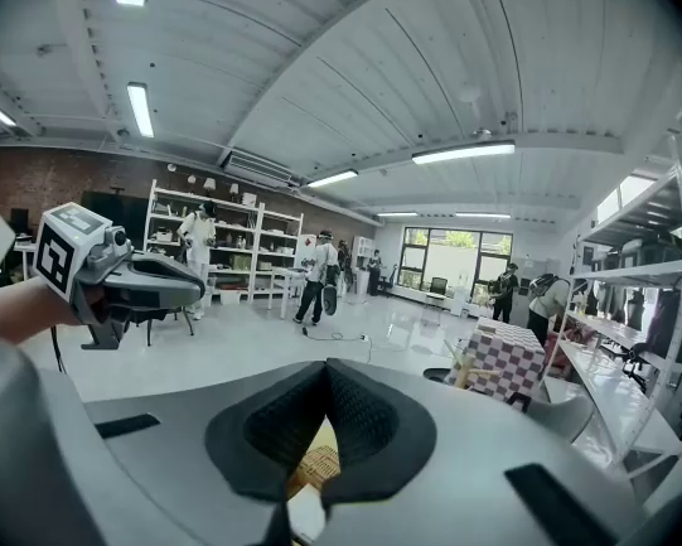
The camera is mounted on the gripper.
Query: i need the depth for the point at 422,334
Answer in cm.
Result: Roughly 327.1cm from the viewpoint.
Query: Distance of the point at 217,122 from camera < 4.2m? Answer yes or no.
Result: Yes.
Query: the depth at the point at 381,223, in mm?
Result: The depth is 5736mm.
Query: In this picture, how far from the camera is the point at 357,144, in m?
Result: It's roughly 2.495m from the lens.
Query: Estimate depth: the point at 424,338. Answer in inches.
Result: Approximately 121.7in.
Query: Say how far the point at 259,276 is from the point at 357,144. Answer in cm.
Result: ~318.1cm
